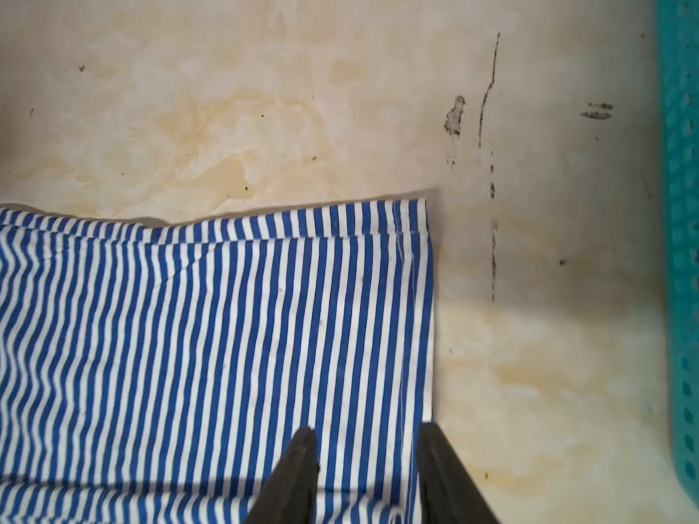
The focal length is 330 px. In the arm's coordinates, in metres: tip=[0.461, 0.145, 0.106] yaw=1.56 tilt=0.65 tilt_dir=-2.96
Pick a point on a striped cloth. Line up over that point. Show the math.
Striped cloth: at (196, 333)
Going straight down, the gripper lands at: (386, 396)
Offset right in the picture ~ -0.118 m
Offset up in the picture ~ 0.032 m
Picture right, in the arm's axes = (cos(yaw), sin(yaw)) = (cos(1.56), sin(1.56)) = (0.011, 1.000)
Picture up, in the arm's axes = (-sin(yaw), cos(yaw)) = (-1.000, 0.011)
Move = offset right * picture right + offset up * picture up = -0.118 * (0.011, 1.000) + 0.032 * (-1.000, 0.011) = (-0.033, -0.118) m
Target = tip + move = (0.461, 0.145) + (-0.033, -0.118) = (0.428, 0.027) m
Distance to move = sqrt((-0.033)**2 + (-0.118)**2) = 0.123 m
Lined up to begin with (within 0.02 m)? 0.123 >= 0.02, so no
